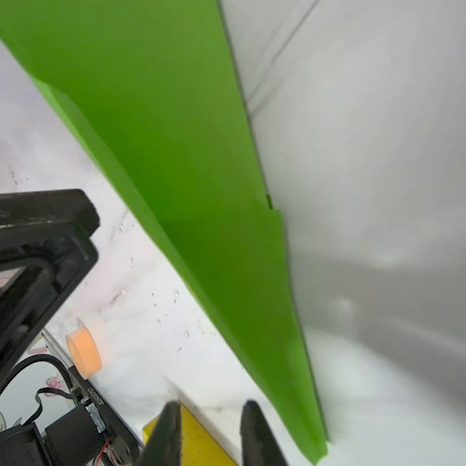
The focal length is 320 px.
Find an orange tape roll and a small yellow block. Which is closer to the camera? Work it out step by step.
Orange tape roll: at (86, 350), depth ≈ 34.6 cm
Small yellow block: at (207, 462), depth ≈ 18.6 cm
Comparison: 18.6 < 34.6
Answer: small yellow block
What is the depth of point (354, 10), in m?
0.070
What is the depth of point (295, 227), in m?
0.102
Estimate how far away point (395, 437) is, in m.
0.099
